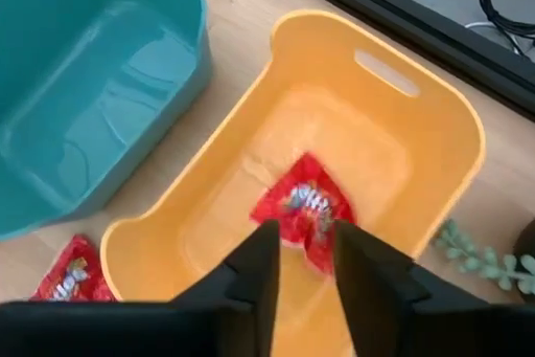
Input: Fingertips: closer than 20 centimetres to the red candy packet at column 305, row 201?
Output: yes
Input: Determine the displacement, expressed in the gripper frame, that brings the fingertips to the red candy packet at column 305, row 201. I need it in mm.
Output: It's 12 millimetres to the right, 48 millimetres down and 119 millimetres forward in the gripper's frame.
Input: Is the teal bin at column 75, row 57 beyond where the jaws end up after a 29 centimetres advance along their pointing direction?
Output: no
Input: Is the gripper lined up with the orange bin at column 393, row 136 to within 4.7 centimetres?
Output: no
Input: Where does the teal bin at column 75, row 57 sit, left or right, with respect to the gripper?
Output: The answer is left.
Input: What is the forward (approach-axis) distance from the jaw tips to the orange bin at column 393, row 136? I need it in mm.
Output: About 153 millimetres.
